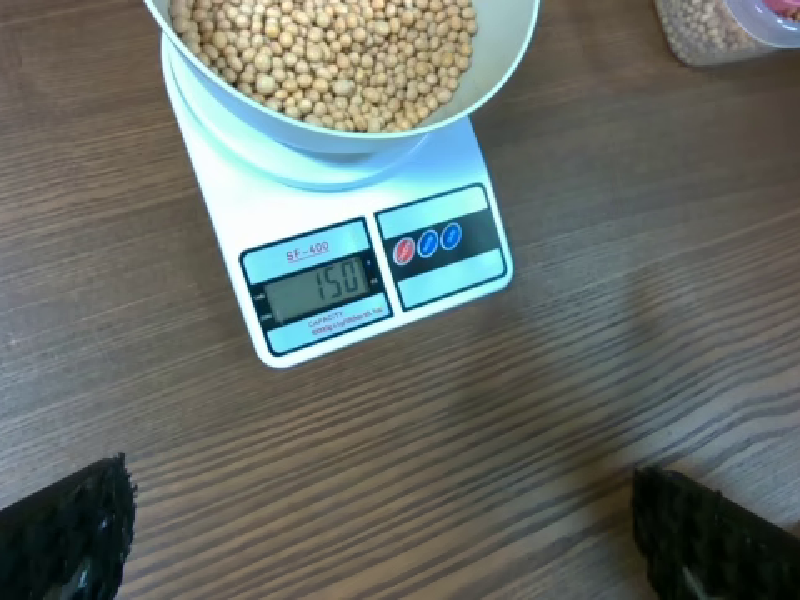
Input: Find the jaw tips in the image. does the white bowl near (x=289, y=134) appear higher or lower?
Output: higher
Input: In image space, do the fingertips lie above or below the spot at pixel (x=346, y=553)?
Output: above
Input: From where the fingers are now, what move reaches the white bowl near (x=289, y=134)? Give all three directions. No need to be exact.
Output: left: 43 mm; up: 37 mm; forward: 152 mm
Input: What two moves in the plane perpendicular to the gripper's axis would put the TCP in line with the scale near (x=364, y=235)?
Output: left: 17 mm; down: 23 mm
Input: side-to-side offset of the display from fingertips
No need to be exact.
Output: left: 34 mm
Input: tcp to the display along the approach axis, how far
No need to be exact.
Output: ~186 mm
